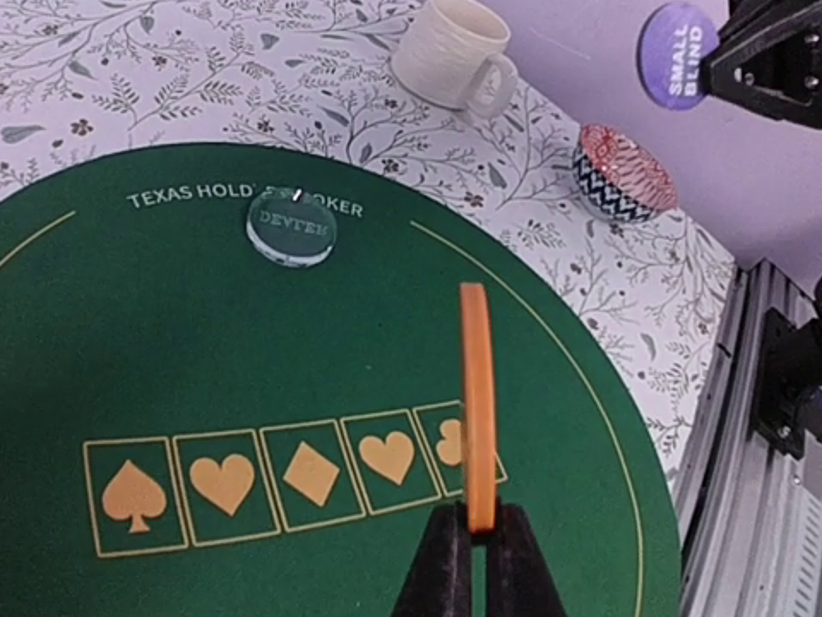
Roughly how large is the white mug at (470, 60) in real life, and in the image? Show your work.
Real size ≈ 11.8 cm
Opposite edges: (408, 29), (516, 84)
Size in pixels = √((516 − 408)² + (84 − 29)²) = 121 px
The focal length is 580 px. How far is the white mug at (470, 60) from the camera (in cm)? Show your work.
Distance = focal length × real size / size in pixels = 580 × 11.8 / 121 = 56.6 cm
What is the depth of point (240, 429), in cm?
26.5
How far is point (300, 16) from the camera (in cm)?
56.4
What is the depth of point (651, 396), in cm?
42.8
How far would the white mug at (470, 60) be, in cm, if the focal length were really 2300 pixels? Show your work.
Distance = focal length × real size / size in pixels = 2300 × 11.8 / 121 = 224.3 cm
